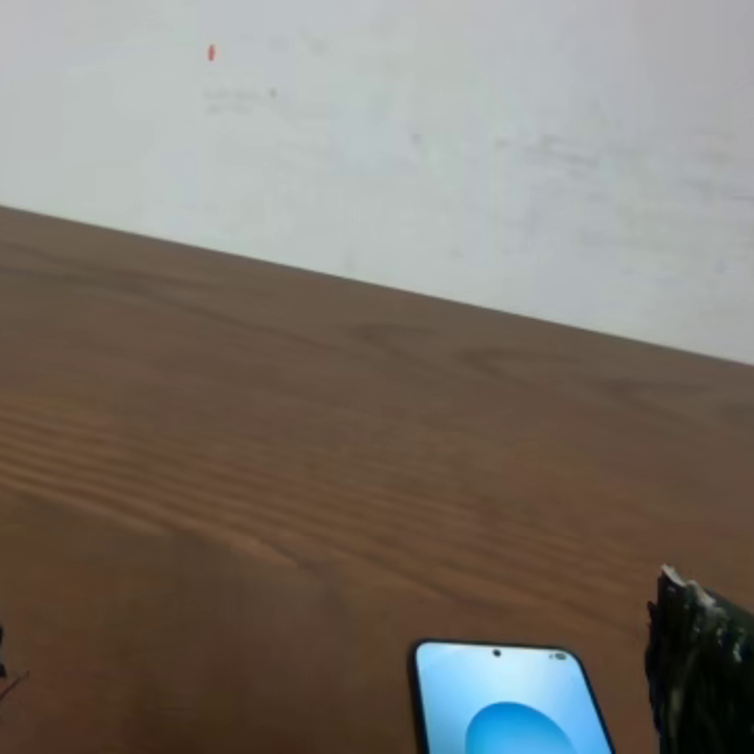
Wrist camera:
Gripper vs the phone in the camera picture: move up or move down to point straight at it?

down

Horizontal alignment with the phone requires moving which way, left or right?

right

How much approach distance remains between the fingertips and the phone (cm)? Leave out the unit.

11.7

